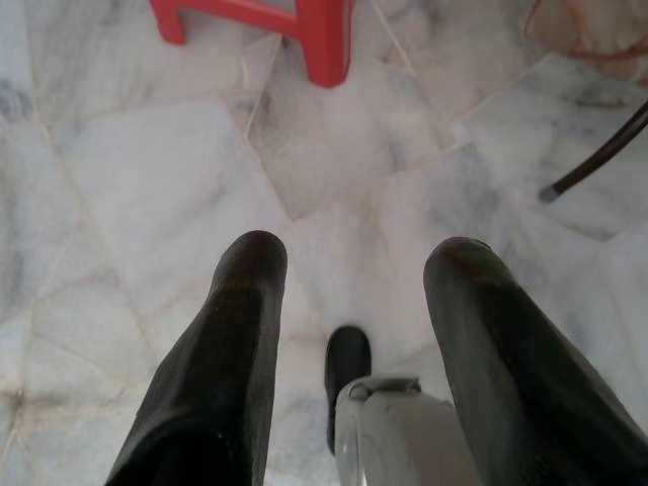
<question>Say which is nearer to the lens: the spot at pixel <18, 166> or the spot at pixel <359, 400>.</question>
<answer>When the spot at pixel <18, 166> and the spot at pixel <359, 400> are compared by distance to the camera, the closer is the spot at pixel <359, 400>.</answer>
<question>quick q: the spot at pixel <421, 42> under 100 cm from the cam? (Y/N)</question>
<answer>Y</answer>
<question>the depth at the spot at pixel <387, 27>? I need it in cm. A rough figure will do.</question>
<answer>The z-distance from the camera to the spot at pixel <387, 27> is 73 cm.</answer>
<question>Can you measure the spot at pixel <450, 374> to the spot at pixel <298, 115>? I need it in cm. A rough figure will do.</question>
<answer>In the real scene, the spot at pixel <450, 374> and the spot at pixel <298, 115> are separated by 67 cm, point to point.</answer>
